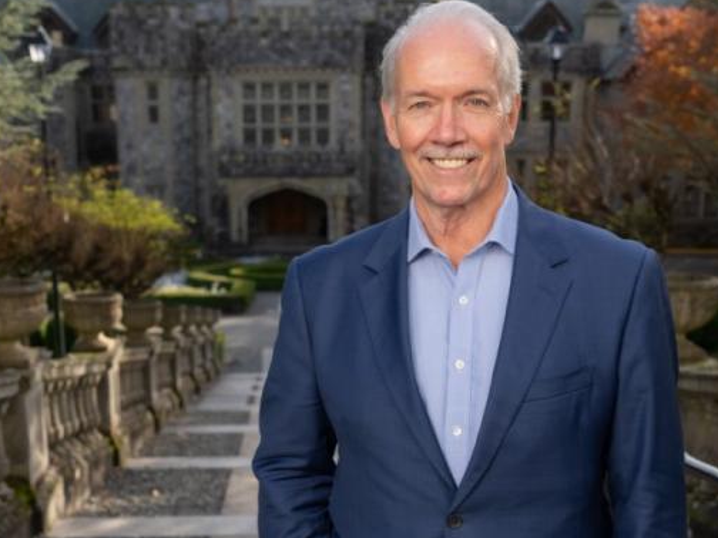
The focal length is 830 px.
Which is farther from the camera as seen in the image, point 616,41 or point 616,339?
point 616,41

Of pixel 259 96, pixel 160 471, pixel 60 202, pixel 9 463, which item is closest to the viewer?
pixel 9 463

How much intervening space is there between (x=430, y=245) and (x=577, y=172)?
434 inches

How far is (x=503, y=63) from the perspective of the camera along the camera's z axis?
1.83 m

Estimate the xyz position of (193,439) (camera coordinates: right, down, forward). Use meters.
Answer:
(-1.72, 1.77, 8.62)

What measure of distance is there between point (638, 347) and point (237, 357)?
15.4 m

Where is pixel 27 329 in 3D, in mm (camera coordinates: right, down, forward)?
(-2257, 412, 5641)

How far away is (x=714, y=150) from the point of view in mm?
12182

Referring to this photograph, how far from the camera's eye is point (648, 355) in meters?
1.78

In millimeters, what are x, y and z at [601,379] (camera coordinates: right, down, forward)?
(526, 239, 1808)

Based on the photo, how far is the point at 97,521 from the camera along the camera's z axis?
225 inches

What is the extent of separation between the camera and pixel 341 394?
6.34 ft

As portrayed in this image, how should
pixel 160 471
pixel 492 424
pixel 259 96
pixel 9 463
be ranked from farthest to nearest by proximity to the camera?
pixel 259 96
pixel 160 471
pixel 9 463
pixel 492 424

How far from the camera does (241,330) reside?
1926cm

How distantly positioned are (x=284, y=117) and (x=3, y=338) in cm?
2342

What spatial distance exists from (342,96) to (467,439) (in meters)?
26.6

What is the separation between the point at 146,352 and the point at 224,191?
19390 millimetres

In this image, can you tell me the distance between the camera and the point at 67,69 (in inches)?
560

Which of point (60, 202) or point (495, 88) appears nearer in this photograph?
point (495, 88)

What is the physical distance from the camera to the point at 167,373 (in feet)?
33.9

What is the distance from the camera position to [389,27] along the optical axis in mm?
27474

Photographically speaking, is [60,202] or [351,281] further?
[60,202]

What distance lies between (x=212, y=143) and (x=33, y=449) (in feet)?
77.5
